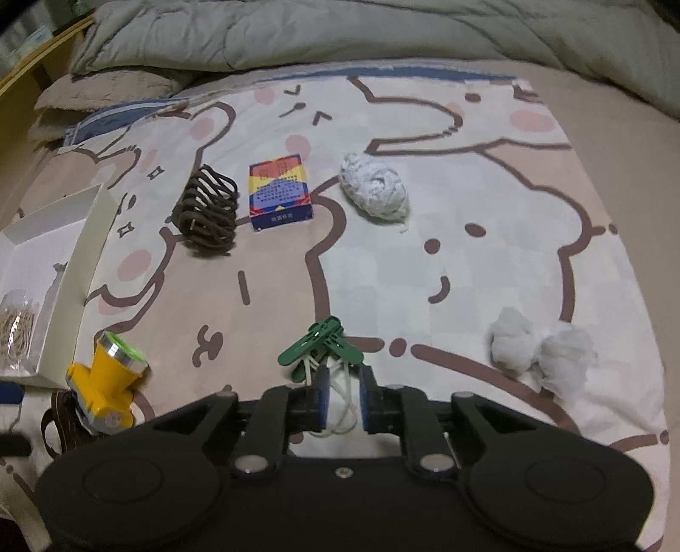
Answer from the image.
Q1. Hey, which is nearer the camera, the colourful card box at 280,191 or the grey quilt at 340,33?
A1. the colourful card box

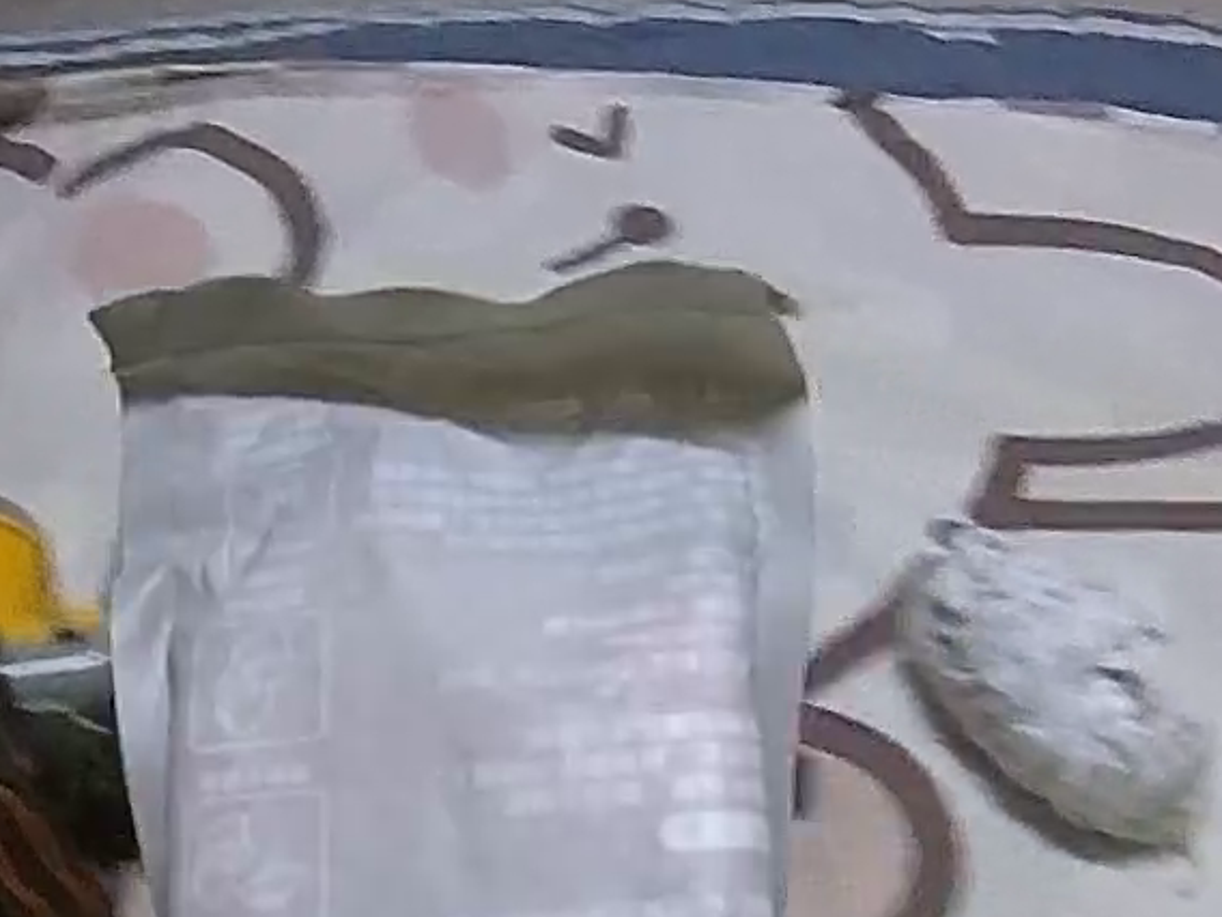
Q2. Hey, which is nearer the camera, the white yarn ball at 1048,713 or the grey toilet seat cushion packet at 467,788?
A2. the grey toilet seat cushion packet

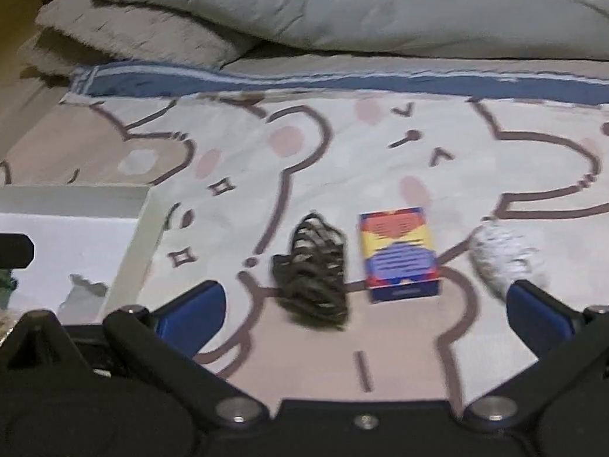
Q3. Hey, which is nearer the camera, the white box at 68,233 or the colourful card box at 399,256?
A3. the colourful card box

